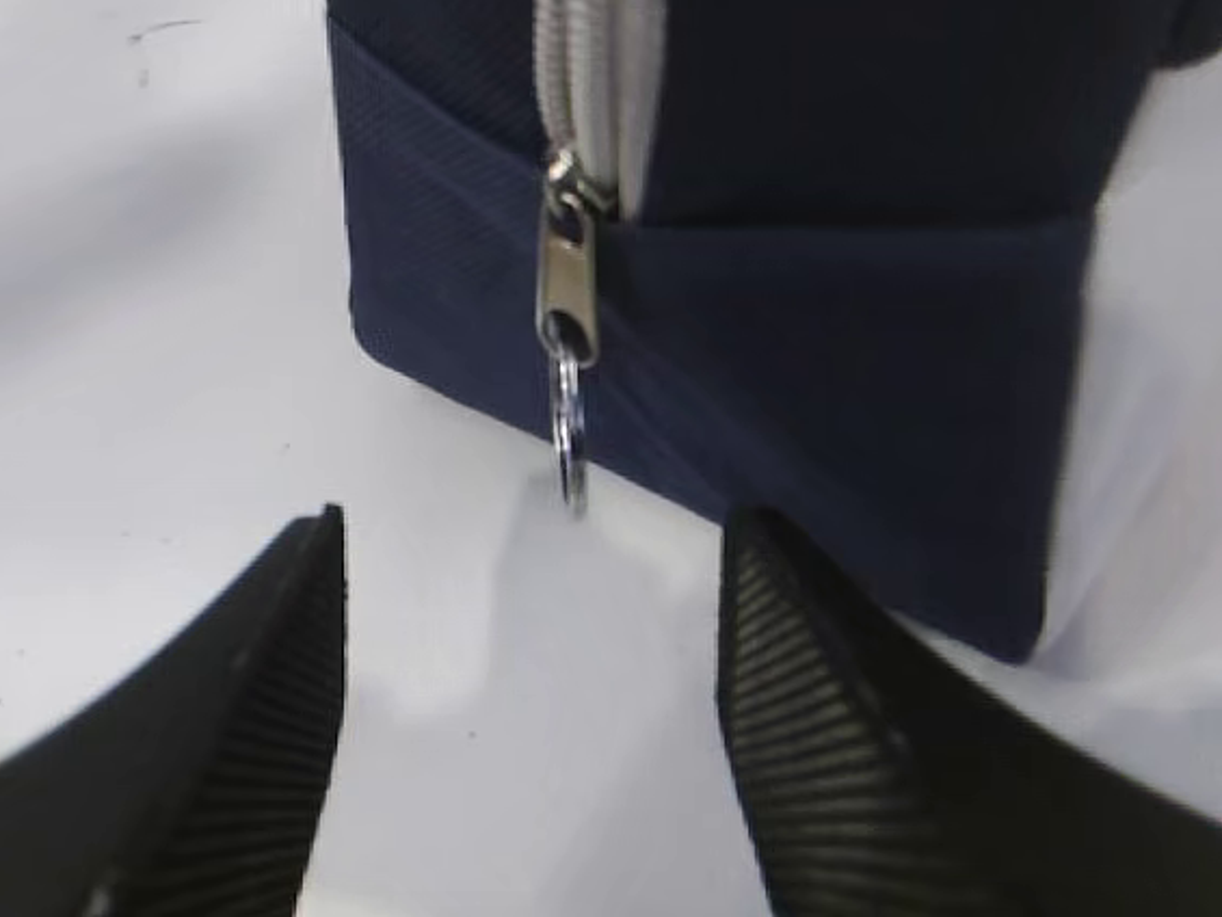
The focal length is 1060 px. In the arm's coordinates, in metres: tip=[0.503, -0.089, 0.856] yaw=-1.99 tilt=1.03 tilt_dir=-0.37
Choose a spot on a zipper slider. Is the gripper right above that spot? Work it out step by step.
Zipper slider: at (578, 208)
Going straight down, the gripper lands at: (552, 747)
Error right in the image ≈ 0.008 m
Error up in the image ≈ 0.039 m
Image right, in the arm's axes = (cos(yaw), sin(yaw)) = (cos(-1.99), sin(-1.99)) = (-0.407, -0.913)
Image up, in the arm's axes = (-sin(yaw), cos(yaw)) = (0.913, -0.407)
Move = error right × image right + error up × image up = 0.008 × (-0.407, -0.913) + 0.039 × (0.913, -0.407) = (0.032, -0.023) m
Target = tip + move = (0.503, -0.089) + (0.032, -0.023) = (0.535, -0.112) m
Length of the move = √(0.032² + (-0.023)²) = 0.039 m
Lined up (within 0.02 m)? 0.039 ≥ 0.02, so no
